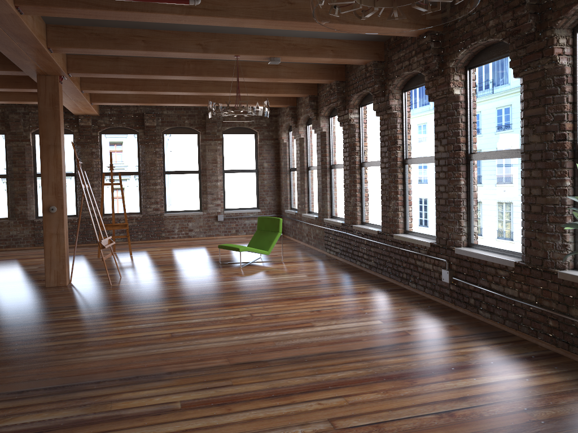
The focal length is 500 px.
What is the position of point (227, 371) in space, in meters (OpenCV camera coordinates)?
(-0.49, 1.41, 3.95)

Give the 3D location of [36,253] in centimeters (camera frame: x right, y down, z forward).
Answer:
(-546, 130, 1083)

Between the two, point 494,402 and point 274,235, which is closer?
point 494,402

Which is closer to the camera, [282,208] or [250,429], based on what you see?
[250,429]

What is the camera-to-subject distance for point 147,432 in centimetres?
303

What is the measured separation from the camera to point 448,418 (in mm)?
3114

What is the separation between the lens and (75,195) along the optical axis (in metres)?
12.0

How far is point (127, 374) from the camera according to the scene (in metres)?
3.96

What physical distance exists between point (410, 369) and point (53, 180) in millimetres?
5734

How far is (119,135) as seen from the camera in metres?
12.2

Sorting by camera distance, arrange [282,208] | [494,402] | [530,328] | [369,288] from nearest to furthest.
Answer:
[494,402] → [530,328] → [369,288] → [282,208]

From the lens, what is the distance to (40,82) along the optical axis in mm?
7190

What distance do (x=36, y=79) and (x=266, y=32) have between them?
12.0ft

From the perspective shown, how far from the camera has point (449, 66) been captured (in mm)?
5524

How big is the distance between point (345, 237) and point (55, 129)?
4947 millimetres

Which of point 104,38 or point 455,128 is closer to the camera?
point 455,128

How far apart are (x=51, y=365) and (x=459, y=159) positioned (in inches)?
178

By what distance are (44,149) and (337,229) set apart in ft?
16.3

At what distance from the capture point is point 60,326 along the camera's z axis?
209 inches

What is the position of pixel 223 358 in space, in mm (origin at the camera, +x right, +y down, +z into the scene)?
(-559, 1404, 4252)

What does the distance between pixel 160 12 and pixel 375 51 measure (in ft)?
10.8

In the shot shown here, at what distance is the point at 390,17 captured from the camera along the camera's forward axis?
2750 mm

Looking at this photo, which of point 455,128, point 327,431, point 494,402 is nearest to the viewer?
point 327,431
